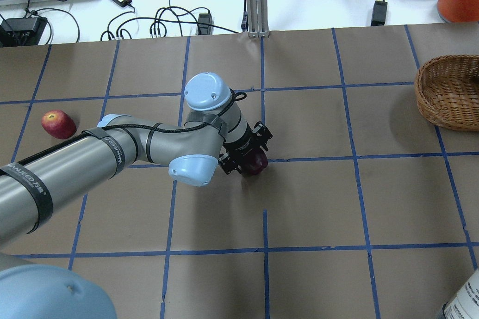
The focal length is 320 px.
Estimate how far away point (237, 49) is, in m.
1.05
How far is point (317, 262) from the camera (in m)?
0.77
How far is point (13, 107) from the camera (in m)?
1.01
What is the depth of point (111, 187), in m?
0.87
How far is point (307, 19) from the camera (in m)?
1.20
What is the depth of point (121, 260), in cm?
79.4
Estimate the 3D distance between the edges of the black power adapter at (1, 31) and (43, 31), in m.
0.14
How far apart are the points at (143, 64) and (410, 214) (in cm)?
90.7
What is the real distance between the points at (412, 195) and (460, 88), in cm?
36.6
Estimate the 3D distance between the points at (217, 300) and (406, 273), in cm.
44.0
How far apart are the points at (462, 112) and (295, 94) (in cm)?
46.4
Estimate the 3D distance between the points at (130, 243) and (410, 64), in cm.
95.2
